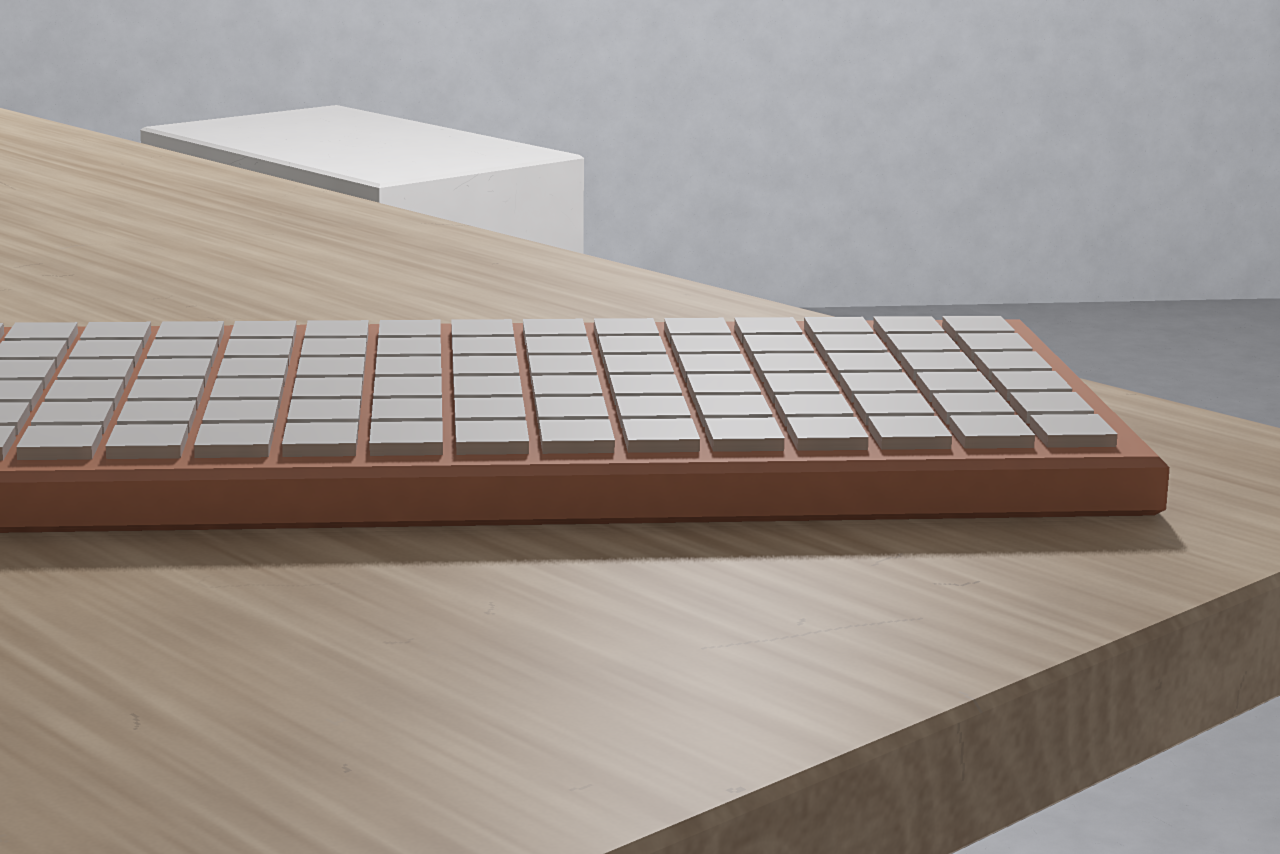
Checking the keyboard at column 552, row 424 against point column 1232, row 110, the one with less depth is the keyboard at column 552, row 424.
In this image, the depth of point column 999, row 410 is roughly 53.4cm.
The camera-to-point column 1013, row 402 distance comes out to 54.6cm.
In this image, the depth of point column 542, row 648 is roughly 43.4cm.
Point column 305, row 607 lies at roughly 45.3cm from the camera.
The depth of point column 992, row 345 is 59.1cm.
